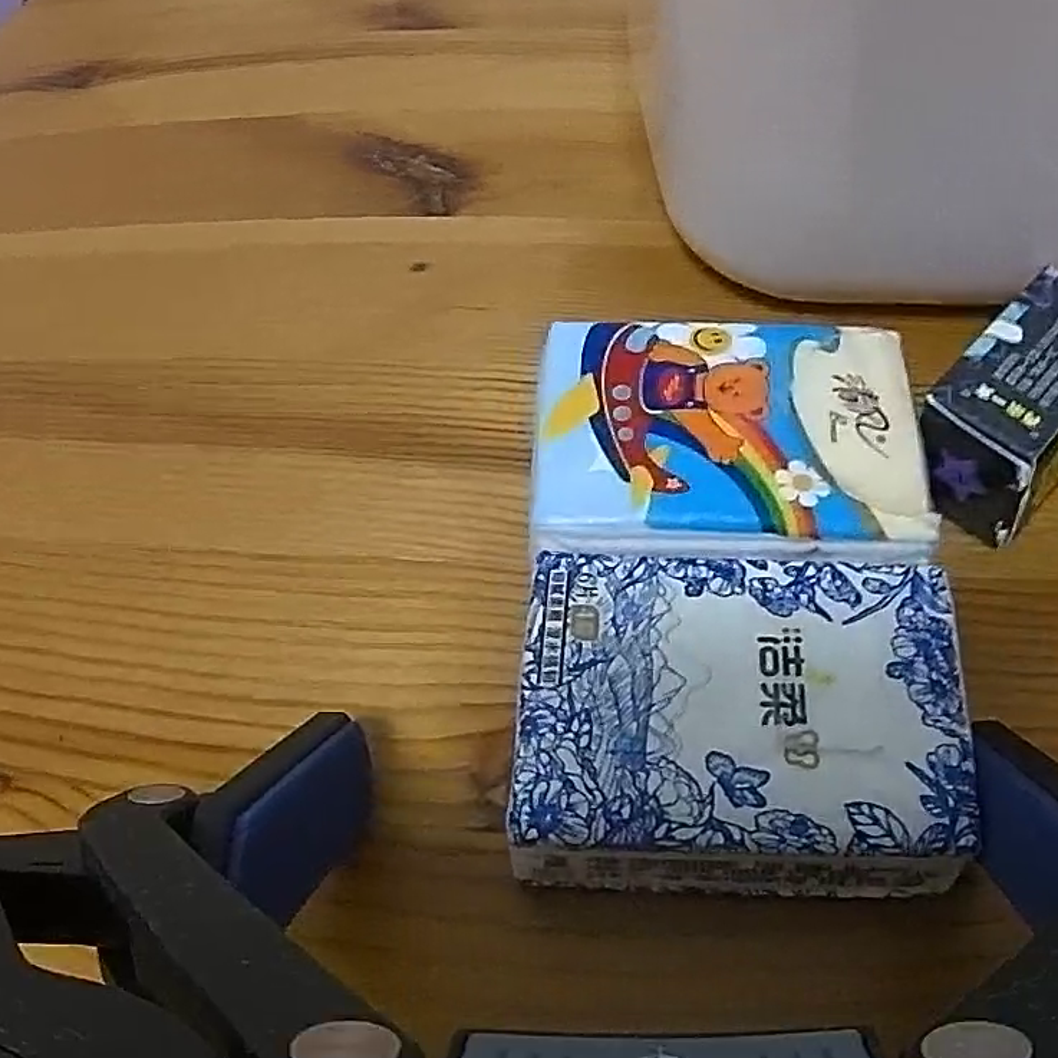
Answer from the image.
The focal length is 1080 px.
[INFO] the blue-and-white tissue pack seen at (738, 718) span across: 2.5in.
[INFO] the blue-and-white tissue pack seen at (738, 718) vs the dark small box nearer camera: The blue-and-white tissue pack.
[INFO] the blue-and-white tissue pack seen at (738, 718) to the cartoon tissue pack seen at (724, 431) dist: 2.0in.
